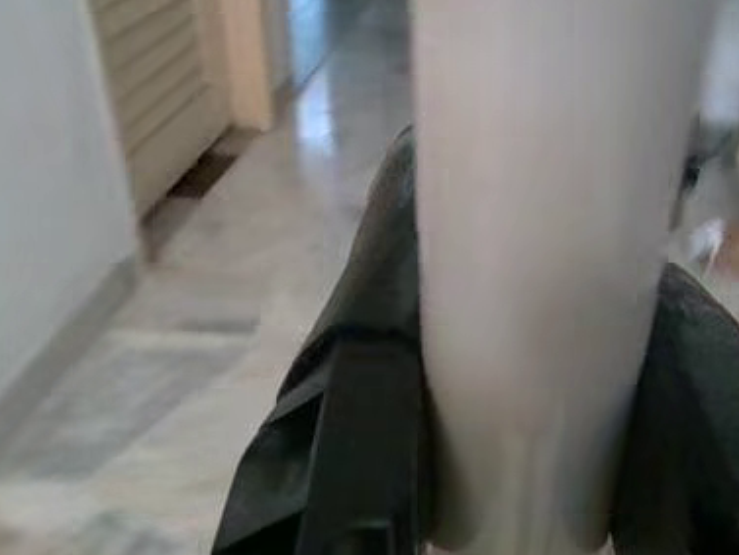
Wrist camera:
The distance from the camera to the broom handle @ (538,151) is 2 inches.
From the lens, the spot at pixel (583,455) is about 3 inches away.
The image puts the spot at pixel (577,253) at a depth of 2 inches.
